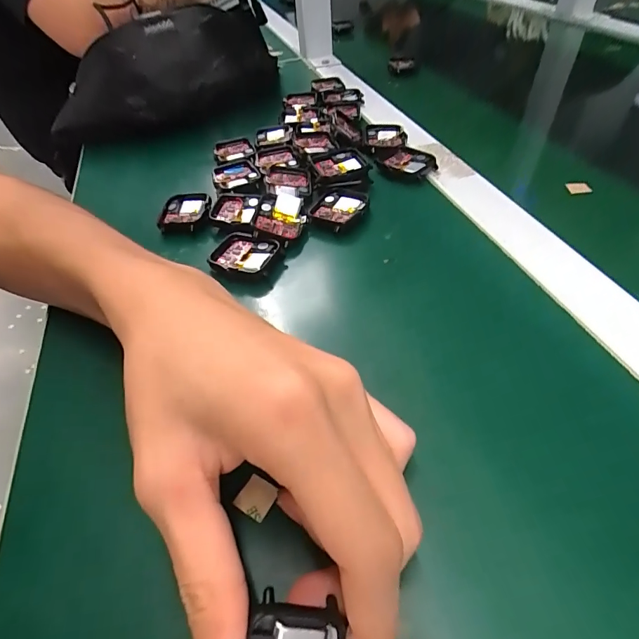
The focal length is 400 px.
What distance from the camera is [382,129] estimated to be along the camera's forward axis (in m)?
0.379

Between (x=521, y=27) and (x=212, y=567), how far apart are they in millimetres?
1496

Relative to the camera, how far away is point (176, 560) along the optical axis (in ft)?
0.404

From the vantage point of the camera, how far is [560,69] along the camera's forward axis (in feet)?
2.258

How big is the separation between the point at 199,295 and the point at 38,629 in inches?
5.39

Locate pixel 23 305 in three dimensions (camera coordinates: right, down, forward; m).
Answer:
(-1.034, -0.050, 1.402)

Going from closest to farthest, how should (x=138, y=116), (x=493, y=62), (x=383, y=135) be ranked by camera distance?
(x=383, y=135) < (x=138, y=116) < (x=493, y=62)

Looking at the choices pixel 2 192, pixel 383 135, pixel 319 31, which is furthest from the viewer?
pixel 319 31

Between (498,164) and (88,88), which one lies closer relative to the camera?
(88,88)

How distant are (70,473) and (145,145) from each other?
0.375 meters

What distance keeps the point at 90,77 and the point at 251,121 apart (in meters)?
0.179

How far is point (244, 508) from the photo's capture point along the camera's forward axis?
170 millimetres

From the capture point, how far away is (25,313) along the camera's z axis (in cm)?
139.8

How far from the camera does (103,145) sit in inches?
17.68

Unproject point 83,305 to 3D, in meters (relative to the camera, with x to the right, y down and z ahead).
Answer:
(-0.121, -0.007, 0.206)

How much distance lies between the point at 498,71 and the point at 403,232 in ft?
4.365

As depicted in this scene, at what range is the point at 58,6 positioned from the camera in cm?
62.7

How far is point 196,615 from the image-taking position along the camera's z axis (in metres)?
0.117

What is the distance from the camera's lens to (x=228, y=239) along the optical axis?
0.940 ft

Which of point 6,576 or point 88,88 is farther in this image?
point 88,88

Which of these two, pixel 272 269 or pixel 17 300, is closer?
pixel 272 269

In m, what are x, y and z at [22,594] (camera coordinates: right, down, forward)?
(-0.115, 0.107, 0.156)

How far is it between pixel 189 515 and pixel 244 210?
0.239 m
